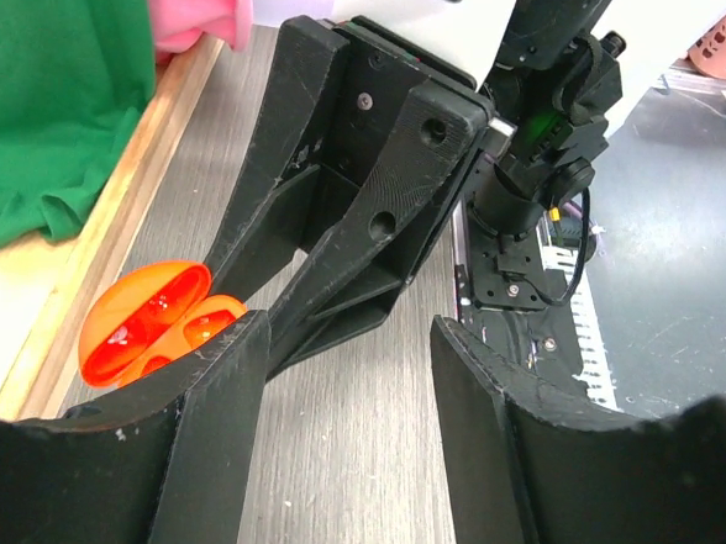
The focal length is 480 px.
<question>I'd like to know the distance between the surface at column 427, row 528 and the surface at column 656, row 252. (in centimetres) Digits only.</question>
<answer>35</answer>
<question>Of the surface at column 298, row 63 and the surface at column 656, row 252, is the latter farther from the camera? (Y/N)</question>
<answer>Y</answer>
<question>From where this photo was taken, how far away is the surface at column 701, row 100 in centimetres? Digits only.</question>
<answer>63</answer>
